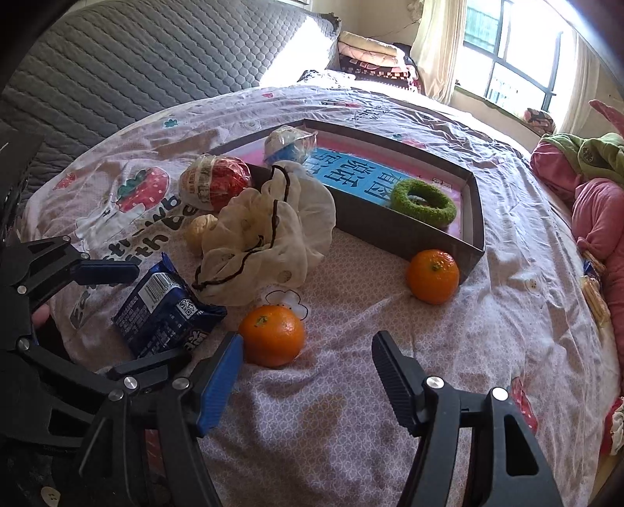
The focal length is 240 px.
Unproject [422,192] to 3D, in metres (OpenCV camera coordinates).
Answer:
(0.124, -0.089, 0.232)

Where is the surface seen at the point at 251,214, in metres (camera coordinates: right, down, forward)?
(-0.041, -0.041, 0.163)

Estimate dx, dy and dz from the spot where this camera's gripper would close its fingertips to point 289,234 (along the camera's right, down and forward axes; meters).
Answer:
(-0.012, -0.057, 0.001)

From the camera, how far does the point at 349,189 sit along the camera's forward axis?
0.24m

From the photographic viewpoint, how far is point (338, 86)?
2.604ft

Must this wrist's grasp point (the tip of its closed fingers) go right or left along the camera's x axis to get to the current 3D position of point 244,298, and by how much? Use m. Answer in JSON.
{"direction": "left", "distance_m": 0.037}

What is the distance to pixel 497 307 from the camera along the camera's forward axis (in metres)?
0.17

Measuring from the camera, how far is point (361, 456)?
0.10 meters

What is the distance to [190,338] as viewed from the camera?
0.405ft

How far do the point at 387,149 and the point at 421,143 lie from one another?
0.540ft

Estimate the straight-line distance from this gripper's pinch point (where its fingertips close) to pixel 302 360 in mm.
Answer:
14

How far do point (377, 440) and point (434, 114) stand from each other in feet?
3.10

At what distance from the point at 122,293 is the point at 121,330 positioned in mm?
49

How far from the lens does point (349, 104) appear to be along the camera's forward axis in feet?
1.81

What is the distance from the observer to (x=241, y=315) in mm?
149

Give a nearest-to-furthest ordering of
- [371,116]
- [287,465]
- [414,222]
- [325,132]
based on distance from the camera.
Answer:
[287,465], [414,222], [325,132], [371,116]

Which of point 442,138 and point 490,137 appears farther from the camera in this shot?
point 490,137

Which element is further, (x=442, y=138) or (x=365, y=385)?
(x=442, y=138)

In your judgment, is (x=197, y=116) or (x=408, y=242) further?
(x=197, y=116)

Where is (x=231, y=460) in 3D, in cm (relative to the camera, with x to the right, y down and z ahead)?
(-4.1, 9.9, 9.3)

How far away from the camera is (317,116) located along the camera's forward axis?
1.503 ft

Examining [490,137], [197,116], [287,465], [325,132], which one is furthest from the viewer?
[490,137]

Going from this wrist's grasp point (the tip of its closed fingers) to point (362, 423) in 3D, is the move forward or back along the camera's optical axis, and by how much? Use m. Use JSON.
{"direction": "back", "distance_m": 0.021}

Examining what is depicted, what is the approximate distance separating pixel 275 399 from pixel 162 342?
0.233ft

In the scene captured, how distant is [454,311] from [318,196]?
12.7 centimetres

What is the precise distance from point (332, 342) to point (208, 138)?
38.3 cm

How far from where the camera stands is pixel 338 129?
354 millimetres
